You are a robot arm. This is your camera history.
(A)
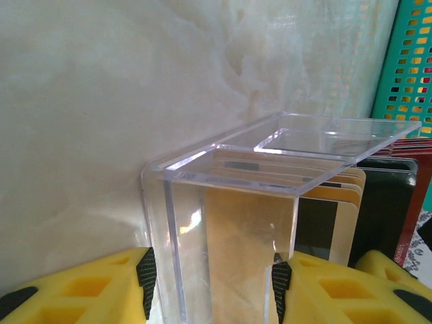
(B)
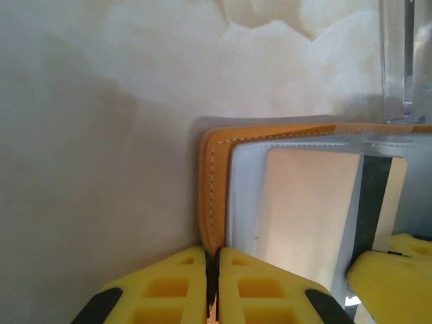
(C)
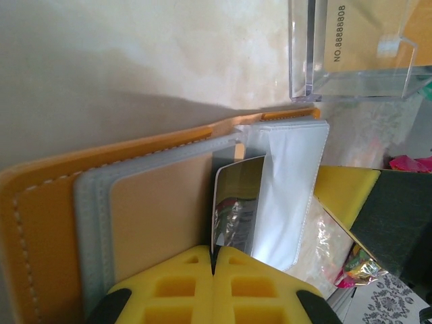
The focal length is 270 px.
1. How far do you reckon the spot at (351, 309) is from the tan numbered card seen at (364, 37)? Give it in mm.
712
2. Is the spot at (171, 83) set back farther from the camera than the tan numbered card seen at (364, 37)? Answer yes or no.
No.
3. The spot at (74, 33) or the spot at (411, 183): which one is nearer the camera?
spot at (74, 33)
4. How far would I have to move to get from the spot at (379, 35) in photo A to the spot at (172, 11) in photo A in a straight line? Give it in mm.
290
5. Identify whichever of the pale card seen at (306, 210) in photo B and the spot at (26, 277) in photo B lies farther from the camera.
pale card seen at (306, 210) in photo B
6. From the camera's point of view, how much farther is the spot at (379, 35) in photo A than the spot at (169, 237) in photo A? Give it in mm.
176
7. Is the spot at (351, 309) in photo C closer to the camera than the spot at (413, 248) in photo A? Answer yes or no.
No.
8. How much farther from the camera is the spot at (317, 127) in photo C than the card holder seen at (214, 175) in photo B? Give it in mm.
55
